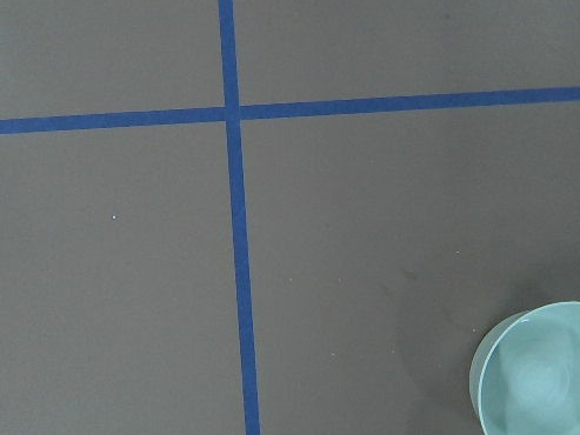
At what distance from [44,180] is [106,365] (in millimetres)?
138

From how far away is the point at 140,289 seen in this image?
38.3cm

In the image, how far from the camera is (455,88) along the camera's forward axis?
406 millimetres

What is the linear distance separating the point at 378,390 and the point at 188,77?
0.863 ft

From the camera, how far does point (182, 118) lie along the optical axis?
1.286ft

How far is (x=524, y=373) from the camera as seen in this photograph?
0.393m

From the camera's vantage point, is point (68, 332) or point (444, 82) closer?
point (68, 332)

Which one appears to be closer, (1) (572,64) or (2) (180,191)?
(2) (180,191)

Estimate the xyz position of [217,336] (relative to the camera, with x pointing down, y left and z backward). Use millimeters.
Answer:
(85, 52, -384)

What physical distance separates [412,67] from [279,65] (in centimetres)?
9.6

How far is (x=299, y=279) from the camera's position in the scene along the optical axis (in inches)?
15.37

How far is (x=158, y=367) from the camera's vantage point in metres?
0.381

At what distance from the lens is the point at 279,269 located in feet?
1.279

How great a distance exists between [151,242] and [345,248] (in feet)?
0.456

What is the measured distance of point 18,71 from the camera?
387 millimetres

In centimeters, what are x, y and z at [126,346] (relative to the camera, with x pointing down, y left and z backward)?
(9.1, 11.6, -38.0)

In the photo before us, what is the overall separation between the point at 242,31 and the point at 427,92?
0.140 meters

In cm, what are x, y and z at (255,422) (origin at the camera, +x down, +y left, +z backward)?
(14.6, 2.4, -38.2)

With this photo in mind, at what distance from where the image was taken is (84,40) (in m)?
0.391

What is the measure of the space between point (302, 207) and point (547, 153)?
0.184 m
